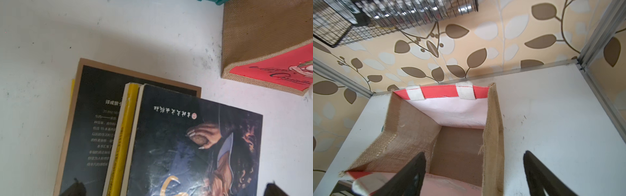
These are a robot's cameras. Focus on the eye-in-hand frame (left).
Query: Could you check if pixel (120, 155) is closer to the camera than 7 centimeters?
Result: No.
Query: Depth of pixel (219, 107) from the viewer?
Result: ~17.1 centimeters.
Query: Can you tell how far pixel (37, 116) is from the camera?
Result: ~25.4 centimeters.
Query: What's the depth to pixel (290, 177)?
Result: ~38.6 centimeters.
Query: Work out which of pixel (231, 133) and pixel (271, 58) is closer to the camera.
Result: Pixel (231, 133).
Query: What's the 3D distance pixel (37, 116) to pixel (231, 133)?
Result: ~24.3 centimeters.
